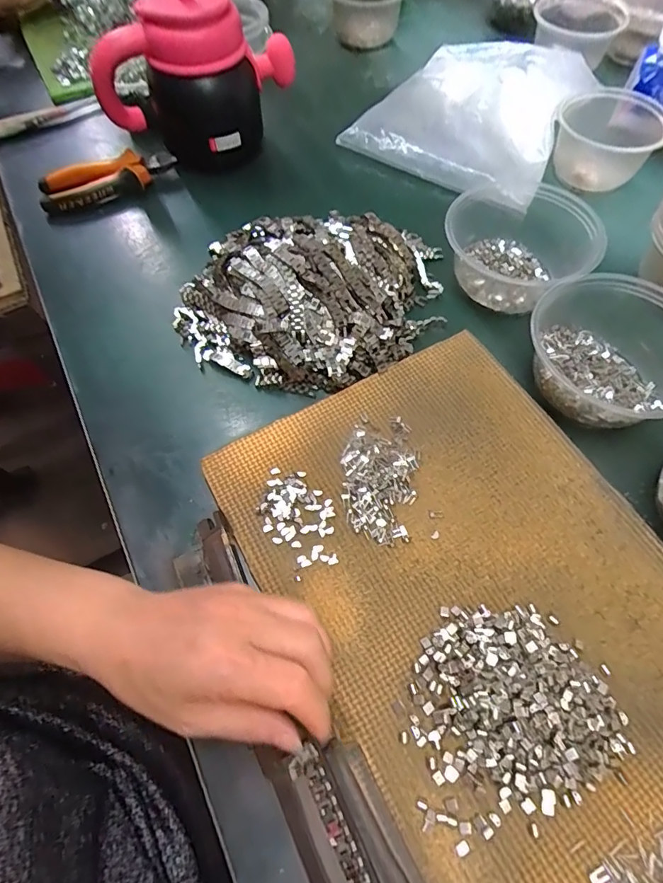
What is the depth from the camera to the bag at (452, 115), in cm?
55.9
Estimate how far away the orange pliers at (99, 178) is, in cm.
53.6
